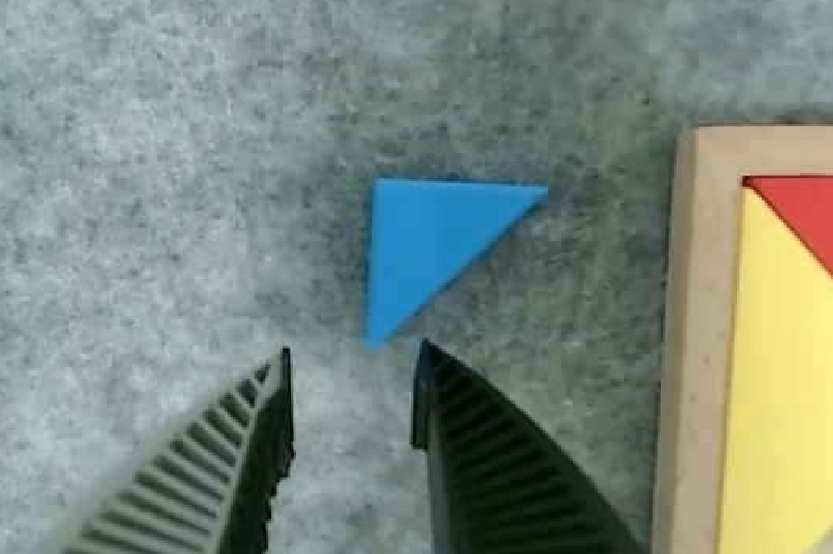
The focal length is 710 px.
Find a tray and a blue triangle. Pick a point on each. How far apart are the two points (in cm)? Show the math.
Tray: at (690, 375), depth ≈ 13.6 cm
Blue triangle: at (427, 246), depth ≈ 13.0 cm
Offset in the image plane ≈ 5.6 cm
Depth offset = 13.6 - 13.0 = 0.6 cm
Straight-line distance = sqrt(offset in the image plane^2 + depth offset^2) = sqrt(5.6^2 + 0.6^2) = 5.6 cm
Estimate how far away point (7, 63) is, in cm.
12.7
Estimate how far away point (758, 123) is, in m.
0.138
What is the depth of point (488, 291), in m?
0.140
